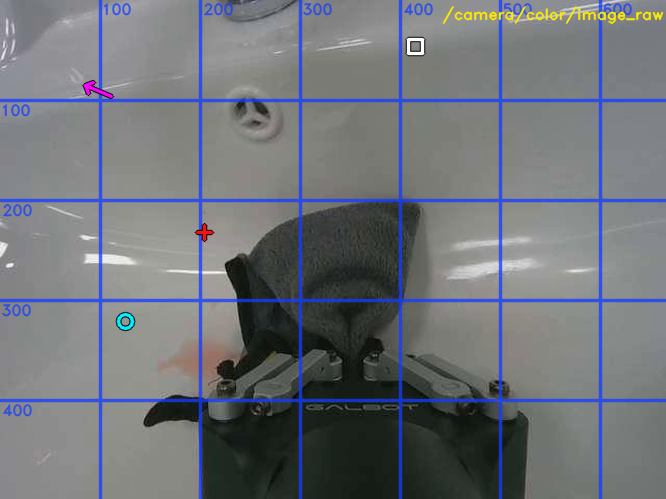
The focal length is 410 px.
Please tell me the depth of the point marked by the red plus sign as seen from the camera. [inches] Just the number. 10
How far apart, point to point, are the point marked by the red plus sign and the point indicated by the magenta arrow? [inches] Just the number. 4
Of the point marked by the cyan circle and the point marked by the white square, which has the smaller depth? point marked by the white square
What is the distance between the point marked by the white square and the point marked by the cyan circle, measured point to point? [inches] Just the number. 9
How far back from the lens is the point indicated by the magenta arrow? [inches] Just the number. 9
